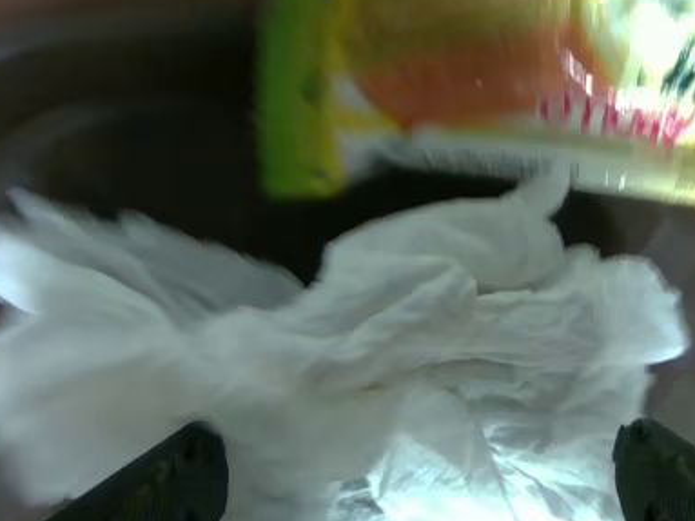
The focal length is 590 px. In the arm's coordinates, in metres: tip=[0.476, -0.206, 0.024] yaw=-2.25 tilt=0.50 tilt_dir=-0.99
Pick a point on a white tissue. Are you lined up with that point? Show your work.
White tissue: at (418, 391)
Where the gripper would land: (408, 447)
Gap right in the picture ≈ 0.002 m
Gap up in the picture ≈ 0.009 m
Picture right, in the arm's axes = (cos(yaw), sin(yaw)) = (cos(-2.25), sin(-2.25)) = (-0.628, -0.778)
Picture up, in the arm's axes = (-sin(yaw), cos(yaw)) = (0.778, -0.628)
Move = gap right × picture right + gap up × picture up = 0.002 × (-0.628, -0.778) + 0.009 × (0.778, -0.628) = (0.006, -0.007) m
Target = tip + move = (0.476, -0.206) + (0.006, -0.007) = (0.482, -0.213) m
Distance to move = √(0.006² + (-0.007)²) = 0.009 m
Lined up (within 0.02 m)? 0.009 < 0.02, so yes
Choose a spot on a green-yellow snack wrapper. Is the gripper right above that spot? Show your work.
Green-yellow snack wrapper: at (652, 53)
Where the gripper would land: (408, 447)
Gap right in the picture ≈ 0.046 m
Gap up in the picture ≈ 0.070 m
Picture right, in the arm's axes = (cos(yaw), sin(yaw)) = (cos(-2.25), sin(-2.25)) = (-0.628, -0.778)
Picture up, in the arm's axes = (-sin(yaw), cos(yaw)) = (0.778, -0.628)
Move = gap right × picture right + gap up × picture up = 0.046 × (-0.628, -0.778) + 0.070 × (0.778, -0.628) = (0.026, -0.080) m
Target = tip + move = (0.476, -0.206) + (0.026, -0.080) = (0.502, -0.286) m
Distance to move = √(0.026² + (-0.080)²) = 0.084 m
Lined up (within 0.02 m)? 0.084 ≥ 0.02, so no
